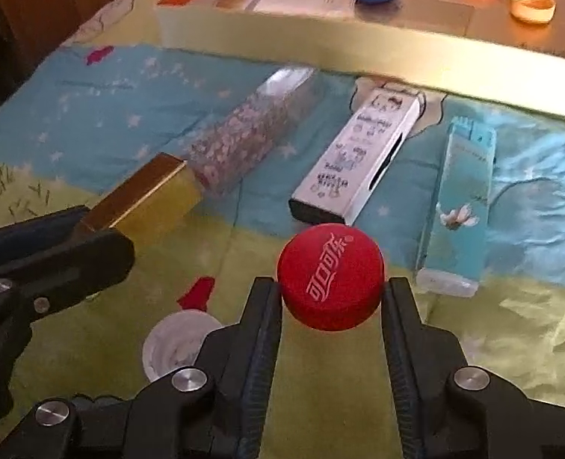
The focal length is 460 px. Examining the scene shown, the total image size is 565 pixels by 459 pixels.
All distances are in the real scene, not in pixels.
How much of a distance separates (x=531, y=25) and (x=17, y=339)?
0.981 ft

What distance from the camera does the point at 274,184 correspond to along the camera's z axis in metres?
0.20

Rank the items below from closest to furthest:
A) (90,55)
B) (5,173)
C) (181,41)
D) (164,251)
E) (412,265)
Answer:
(412,265) → (164,251) → (5,173) → (181,41) → (90,55)

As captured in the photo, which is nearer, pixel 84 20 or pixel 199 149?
pixel 199 149

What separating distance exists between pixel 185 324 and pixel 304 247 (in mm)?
48

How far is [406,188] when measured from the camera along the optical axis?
183 millimetres

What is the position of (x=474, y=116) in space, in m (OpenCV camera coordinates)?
(0.090, -0.052, 0.199)

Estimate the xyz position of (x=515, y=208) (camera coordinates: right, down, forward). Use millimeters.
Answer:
(91, -6, 165)

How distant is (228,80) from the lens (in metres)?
0.25

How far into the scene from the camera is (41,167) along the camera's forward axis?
232mm

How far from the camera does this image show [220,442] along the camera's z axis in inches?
2.98

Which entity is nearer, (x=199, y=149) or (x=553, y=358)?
(x=553, y=358)

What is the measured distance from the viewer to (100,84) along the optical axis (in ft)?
0.89

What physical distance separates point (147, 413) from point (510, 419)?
6.3cm

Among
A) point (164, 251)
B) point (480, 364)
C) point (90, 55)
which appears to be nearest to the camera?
point (480, 364)

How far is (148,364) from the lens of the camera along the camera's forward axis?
138 mm

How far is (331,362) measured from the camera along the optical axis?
14.6cm

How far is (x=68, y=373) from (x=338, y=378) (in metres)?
0.10

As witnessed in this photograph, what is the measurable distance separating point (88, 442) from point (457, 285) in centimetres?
12.0

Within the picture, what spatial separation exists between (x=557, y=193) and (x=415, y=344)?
11.8 centimetres

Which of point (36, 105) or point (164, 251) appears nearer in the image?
point (164, 251)

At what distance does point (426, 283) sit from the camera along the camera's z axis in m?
0.15

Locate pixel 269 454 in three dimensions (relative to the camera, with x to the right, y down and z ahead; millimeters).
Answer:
(-6, 70, 131)
